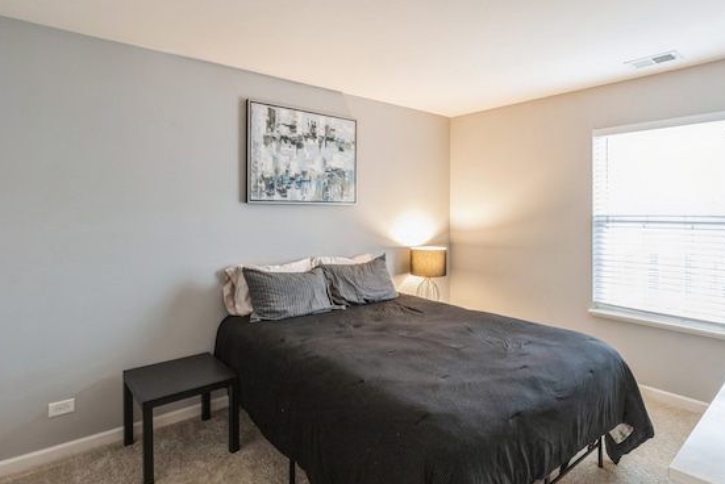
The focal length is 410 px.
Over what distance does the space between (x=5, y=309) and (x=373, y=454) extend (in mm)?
2160

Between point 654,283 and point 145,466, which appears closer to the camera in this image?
point 145,466

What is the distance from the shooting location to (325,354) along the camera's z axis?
210cm

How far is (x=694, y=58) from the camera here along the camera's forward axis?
2.75 m

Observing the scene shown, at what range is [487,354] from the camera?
2.09 m

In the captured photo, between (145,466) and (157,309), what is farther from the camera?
(157,309)

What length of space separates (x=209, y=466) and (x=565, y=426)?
187 cm

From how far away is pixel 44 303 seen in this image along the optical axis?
7.67ft

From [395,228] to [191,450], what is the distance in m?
2.53

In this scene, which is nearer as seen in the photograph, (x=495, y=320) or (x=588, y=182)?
(x=495, y=320)

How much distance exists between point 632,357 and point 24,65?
456 centimetres

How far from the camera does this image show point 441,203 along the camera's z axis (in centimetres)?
449

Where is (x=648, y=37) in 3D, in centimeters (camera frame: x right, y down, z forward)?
(172, -123, 244)

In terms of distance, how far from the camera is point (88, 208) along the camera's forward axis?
245 centimetres

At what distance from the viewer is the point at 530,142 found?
12.5 ft

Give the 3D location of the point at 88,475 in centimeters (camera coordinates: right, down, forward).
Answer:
(-148, 127, 222)

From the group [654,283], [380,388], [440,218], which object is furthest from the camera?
[440,218]

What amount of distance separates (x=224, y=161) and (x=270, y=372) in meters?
1.58

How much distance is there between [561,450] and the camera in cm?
168

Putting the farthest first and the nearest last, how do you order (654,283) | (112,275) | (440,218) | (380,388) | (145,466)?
(440,218) → (654,283) → (112,275) → (145,466) → (380,388)

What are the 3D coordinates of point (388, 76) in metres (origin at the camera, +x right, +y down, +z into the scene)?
(0.21, -1.29, 3.18)

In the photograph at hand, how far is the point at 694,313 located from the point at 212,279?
349 centimetres

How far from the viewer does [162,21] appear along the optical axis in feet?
7.43
